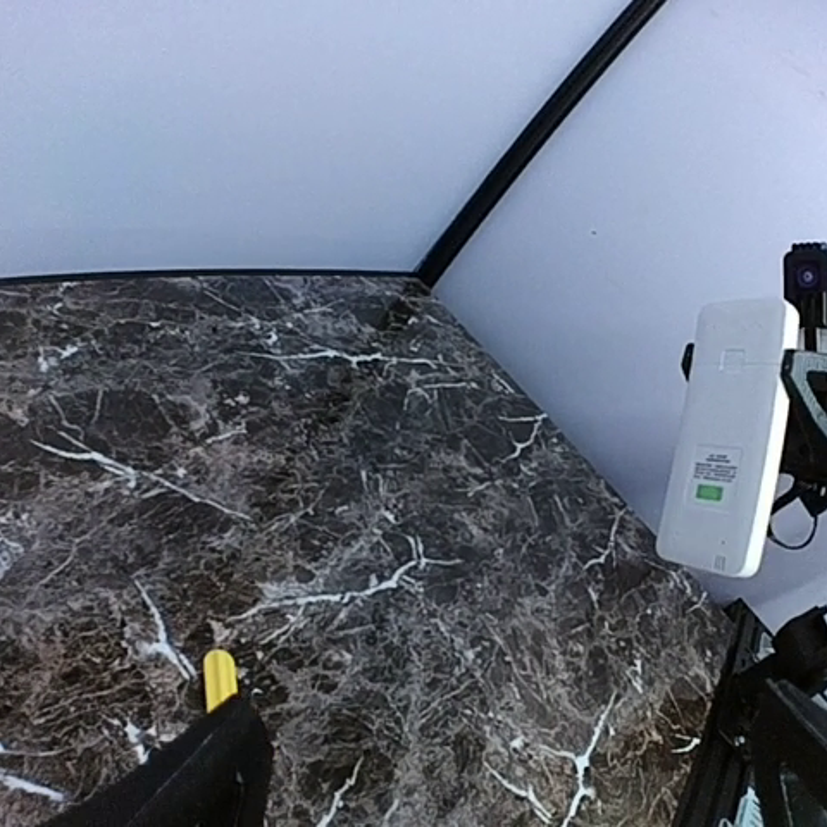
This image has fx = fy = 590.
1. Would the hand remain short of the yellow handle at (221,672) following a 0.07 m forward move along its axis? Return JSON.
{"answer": true}
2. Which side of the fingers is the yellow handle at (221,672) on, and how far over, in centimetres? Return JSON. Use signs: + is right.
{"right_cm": -16.3}
